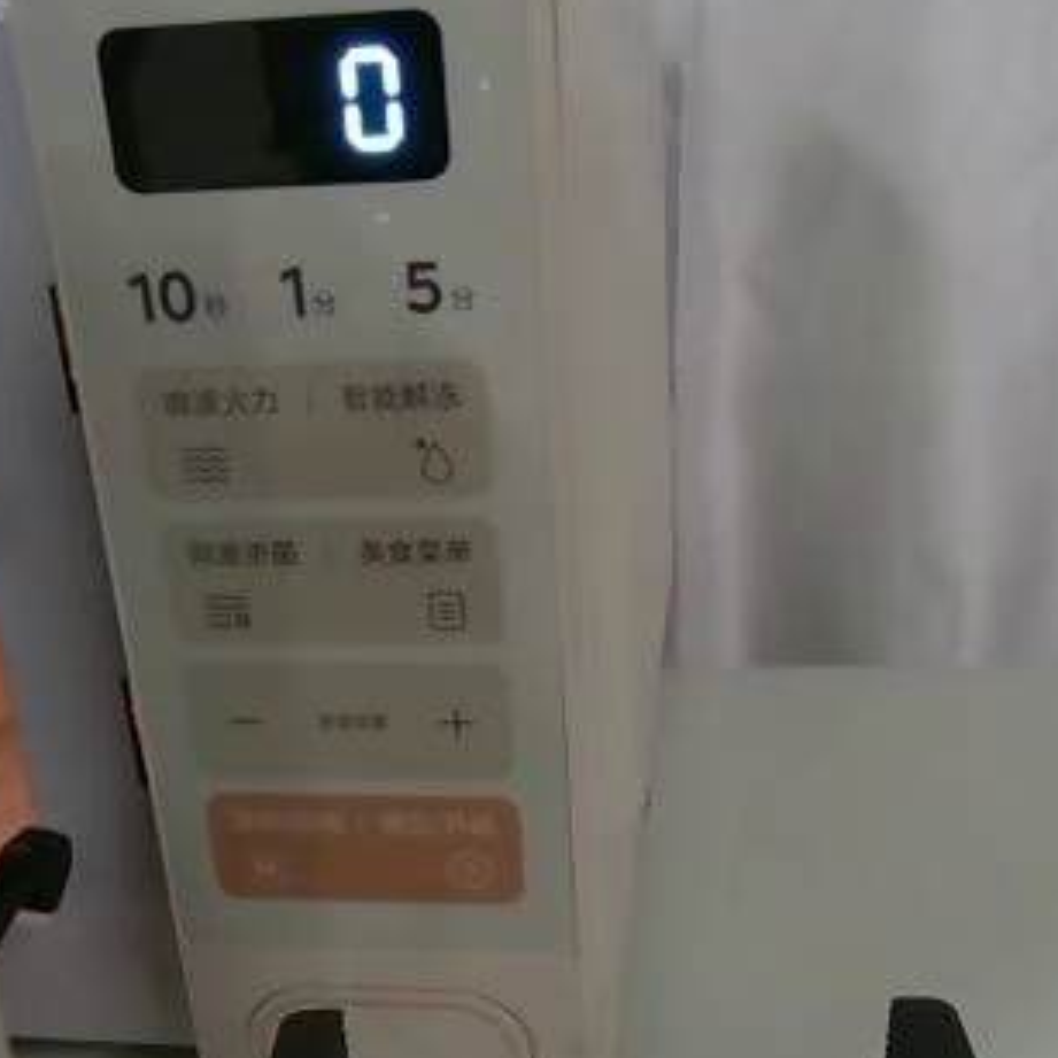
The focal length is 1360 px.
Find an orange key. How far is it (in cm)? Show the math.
Position in the image: (367, 849)
Opposite edges: (211, 847), (522, 847)
Apparent size = 522 - 211 = 311 px
True size ~ 5.9 cm
Depth = focal length * true size / apparent size = 1360 * 5.9 / 311 = 25.8 cm
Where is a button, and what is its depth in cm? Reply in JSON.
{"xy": [391, 1056], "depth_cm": 27.1}
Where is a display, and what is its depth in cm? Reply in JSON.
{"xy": [270, 98], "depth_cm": 20.3}
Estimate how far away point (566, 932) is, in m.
0.256
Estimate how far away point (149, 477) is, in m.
0.228
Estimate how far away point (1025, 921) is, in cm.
36.9
